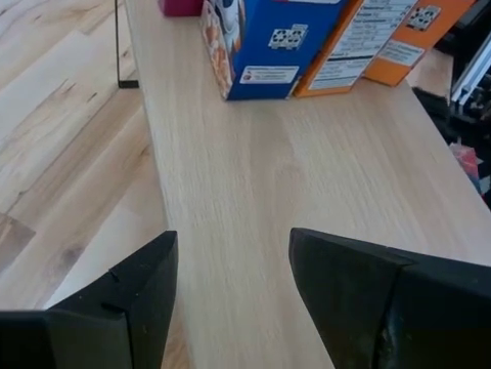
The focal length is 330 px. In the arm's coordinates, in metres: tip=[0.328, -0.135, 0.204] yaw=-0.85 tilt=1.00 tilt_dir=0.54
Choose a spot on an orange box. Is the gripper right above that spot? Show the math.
Orange box: pixel (435, 15)
Spot straight below the gripper: (195, 292)
Error right in the image ≈ 0.118 m
Error up in the image ≈ 0.142 m
Image right, in the arm's axes = (cos(yaw), sin(yaw)) = (cos(-0.85), sin(-0.85)) = (0.660, -0.751)
Image up, in the arm's axes = (-sin(yaw), cos(yaw)) = (0.751, 0.660)
Move = error right · image right + error up · image up = 0.118 · (0.660, -0.751) + 0.142 · (0.751, 0.660) = (0.185, 0.005) m
New position = tip + move = (0.328, -0.135) + (0.185, 0.005) = (0.513, -0.130) m
Distance to move = √(0.185² + 0.005²) = 0.185 m
Lined up (within 0.02 m)? 0.185 ≥ 0.02, so no
